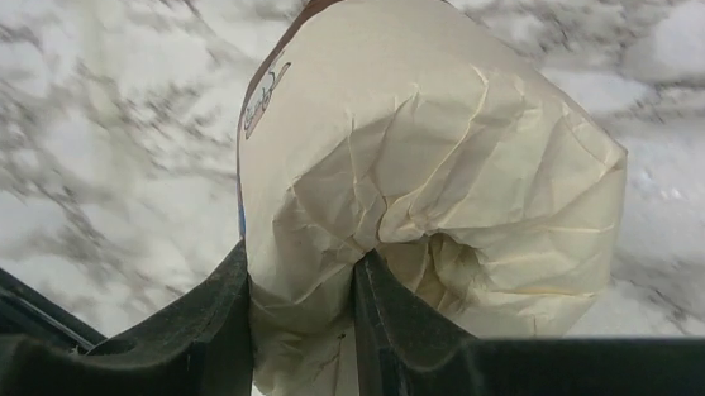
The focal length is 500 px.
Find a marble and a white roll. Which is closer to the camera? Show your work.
Marble: pixel (114, 12), depth ≈ 44.5 cm
White roll: pixel (400, 136), depth ≈ 11.4 cm
Depths: 11.4 < 44.5
Answer: white roll
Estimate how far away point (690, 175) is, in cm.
26.1
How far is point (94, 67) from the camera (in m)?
0.451
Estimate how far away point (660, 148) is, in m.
0.267
